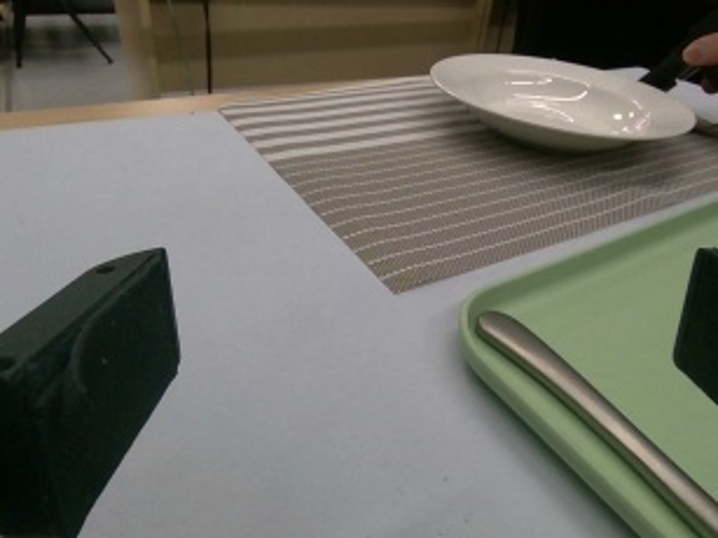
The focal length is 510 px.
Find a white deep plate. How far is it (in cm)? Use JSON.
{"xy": [567, 106], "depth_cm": 47.3}
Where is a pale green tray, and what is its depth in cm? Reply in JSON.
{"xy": [597, 300], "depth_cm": 24.0}
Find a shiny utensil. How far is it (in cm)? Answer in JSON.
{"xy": [501, 330], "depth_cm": 20.6}
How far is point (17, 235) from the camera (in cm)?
24.7
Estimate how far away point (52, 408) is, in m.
0.06
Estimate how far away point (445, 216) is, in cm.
30.1
